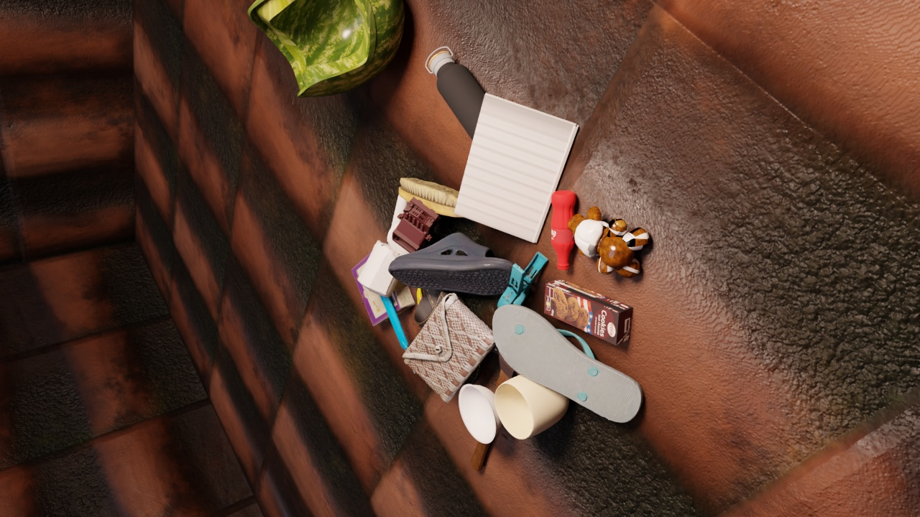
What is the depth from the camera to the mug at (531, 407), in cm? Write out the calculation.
Opposite edges: (496, 389), (559, 420)
Actual size parallel to the image plane: about 11.7 cm
Apparent size = sqrt((559 - 496)^2 + (420 - 389)^2) = 70 px
Focal length: about 660 px
Depth = focal length * actual size / apparent size = 660 * 11.7 / 70 = 110.3 cm
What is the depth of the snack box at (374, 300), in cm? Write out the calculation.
Opposite edges: (368, 254), (399, 311)
Actual size parallel to the image plane: about 14.4 cm
Apparent size = sqrt((399 - 368)^2 + (311 - 254)^2) = 65 px
Depth = focal length * actual size / apparent size = 660 * 14.4 / 65 = 146.2 cm
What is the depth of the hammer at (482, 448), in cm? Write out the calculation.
Opposite edges: (508, 364), (478, 472)
Actual size parallel to the image plane: about 21.1 cm
Apparent size = sqrt((508 - 478)^2 + (472 - 364)^2) = 112 px
Depth = focal length * actual size / apparent size = 660 * 21.1 / 112 = 124.3 cm
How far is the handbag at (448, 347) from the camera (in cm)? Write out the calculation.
Opposite edges: (474, 313), (421, 379)
Actual size parallel to the image plane: about 15.4 cm
Apparent size = sqrt((474 - 421)^2 + (379 - 313)^2) = 85 px
Depth = focal length * actual size / apparent size = 660 * 15.4 / 85 = 119.6 cm
